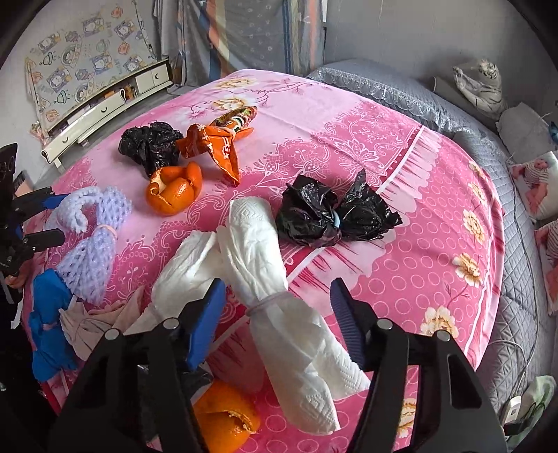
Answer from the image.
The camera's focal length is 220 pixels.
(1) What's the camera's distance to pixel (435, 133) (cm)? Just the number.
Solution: 31.9
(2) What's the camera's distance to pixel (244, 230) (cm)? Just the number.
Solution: 15.0
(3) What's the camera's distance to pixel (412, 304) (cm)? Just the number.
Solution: 14.6
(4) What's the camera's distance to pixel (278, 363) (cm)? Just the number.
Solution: 9.7
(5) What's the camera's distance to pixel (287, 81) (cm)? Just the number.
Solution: 43.8
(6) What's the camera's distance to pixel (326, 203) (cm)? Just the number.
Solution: 16.2
